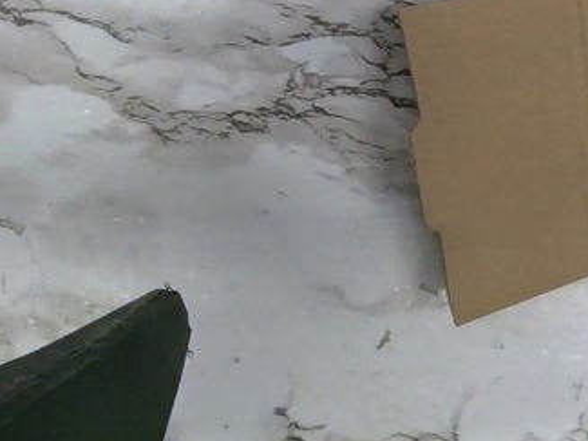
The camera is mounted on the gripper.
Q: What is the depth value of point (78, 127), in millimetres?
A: Roughly 209 millimetres
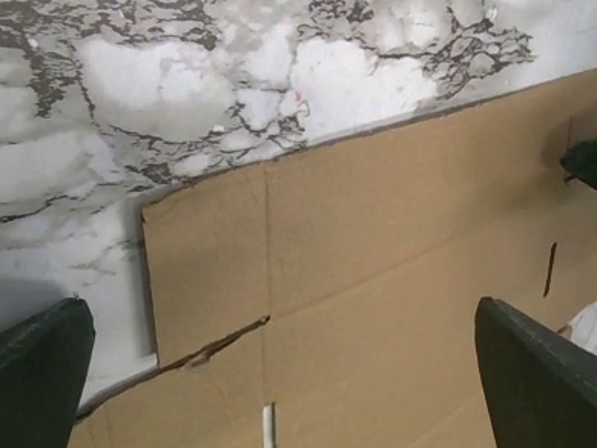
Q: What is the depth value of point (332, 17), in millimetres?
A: Roughly 181 millimetres
